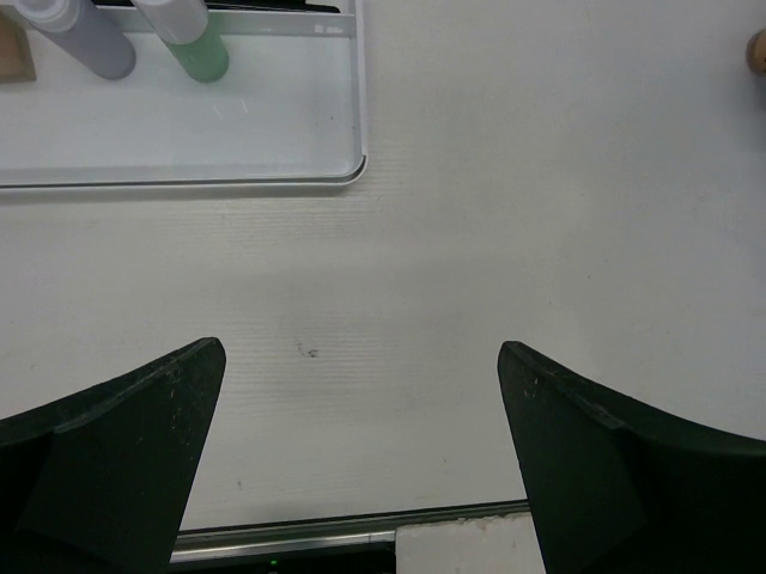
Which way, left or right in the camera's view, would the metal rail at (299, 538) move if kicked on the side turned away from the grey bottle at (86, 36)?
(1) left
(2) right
1
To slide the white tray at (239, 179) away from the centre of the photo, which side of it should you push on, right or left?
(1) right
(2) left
1
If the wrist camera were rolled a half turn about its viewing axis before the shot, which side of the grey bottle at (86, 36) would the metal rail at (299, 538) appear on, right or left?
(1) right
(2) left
2
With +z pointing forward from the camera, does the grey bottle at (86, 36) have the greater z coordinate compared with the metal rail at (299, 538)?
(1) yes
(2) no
2
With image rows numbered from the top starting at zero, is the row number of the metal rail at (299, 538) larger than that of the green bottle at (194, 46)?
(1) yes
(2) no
1
